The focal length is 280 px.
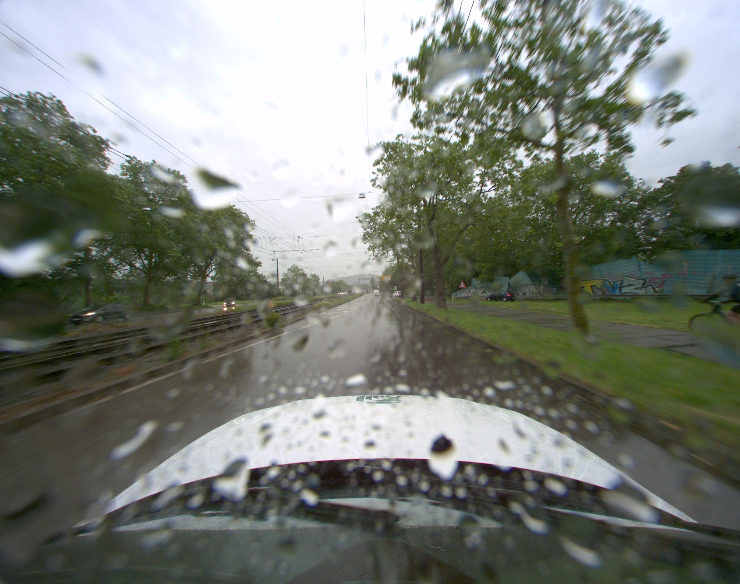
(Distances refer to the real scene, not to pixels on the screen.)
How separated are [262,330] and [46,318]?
85.5ft

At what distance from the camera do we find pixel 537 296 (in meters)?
36.2

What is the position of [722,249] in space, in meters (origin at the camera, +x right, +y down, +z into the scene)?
(31.58, -3.68, 25.16)

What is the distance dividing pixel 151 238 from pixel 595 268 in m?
50.2

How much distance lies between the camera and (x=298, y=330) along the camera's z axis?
35.9 ft

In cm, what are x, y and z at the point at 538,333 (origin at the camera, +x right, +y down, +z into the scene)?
(511, 133, 864)

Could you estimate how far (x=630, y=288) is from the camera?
28599 mm

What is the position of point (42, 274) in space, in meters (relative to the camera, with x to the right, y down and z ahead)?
(-27.09, -1.28, 22.58)

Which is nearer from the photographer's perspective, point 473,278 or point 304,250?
point 304,250

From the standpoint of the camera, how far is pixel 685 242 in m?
25.6

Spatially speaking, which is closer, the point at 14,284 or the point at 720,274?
the point at 14,284

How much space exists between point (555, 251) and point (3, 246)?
1950 inches

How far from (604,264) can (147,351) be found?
39.3m

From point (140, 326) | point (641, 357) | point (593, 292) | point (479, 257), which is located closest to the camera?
point (641, 357)

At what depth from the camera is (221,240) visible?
3833 cm

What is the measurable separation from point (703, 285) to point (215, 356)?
36.9 m

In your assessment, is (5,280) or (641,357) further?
(5,280)

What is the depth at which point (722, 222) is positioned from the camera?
24.0m

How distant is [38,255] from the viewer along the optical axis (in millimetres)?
22151

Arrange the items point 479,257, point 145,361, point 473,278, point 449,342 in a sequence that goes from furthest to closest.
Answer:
point 473,278 → point 479,257 → point 449,342 → point 145,361

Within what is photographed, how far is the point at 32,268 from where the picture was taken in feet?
70.5

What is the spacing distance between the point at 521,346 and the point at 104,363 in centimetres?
941

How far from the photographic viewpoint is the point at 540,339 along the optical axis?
22.7ft
